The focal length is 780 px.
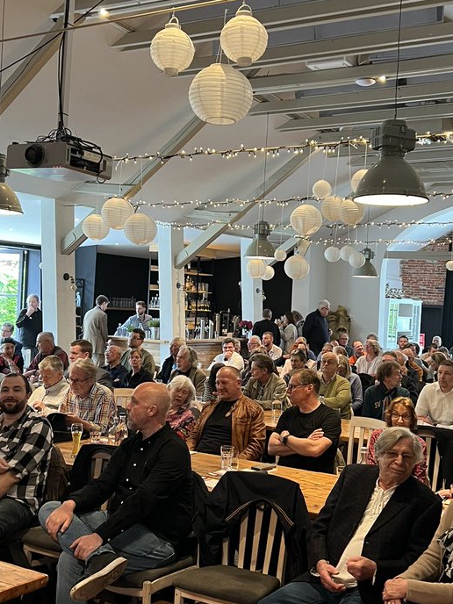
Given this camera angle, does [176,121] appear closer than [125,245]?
Yes

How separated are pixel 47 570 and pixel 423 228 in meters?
14.5

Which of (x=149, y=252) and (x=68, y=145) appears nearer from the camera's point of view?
(x=68, y=145)

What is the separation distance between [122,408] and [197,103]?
232 cm

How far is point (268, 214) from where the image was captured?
51.0ft

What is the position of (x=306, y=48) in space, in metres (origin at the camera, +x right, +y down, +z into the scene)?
(0.85, -2.66, 8.17)

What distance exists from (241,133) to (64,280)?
3.56 m

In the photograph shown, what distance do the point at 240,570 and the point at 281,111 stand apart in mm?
8204

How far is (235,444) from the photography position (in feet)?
16.7

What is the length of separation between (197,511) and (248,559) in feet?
1.24

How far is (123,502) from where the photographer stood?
12.2 feet

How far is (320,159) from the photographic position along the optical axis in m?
14.2

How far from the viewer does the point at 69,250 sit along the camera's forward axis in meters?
12.1

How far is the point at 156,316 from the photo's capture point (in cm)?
1824

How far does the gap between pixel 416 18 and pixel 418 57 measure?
879 millimetres

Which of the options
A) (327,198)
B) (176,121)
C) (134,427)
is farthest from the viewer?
(176,121)

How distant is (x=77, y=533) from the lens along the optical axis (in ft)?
12.3

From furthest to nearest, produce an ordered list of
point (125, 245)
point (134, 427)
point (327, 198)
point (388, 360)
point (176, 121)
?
1. point (125, 245)
2. point (176, 121)
3. point (327, 198)
4. point (388, 360)
5. point (134, 427)

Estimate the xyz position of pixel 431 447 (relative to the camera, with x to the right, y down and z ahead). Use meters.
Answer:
(1.44, 1.02, 5.43)

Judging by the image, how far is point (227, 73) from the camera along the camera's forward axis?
4.27 m

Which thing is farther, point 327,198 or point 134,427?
point 327,198

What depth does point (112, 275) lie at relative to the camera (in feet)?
56.3

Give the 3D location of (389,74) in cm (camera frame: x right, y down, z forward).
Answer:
(183, -256, 871)
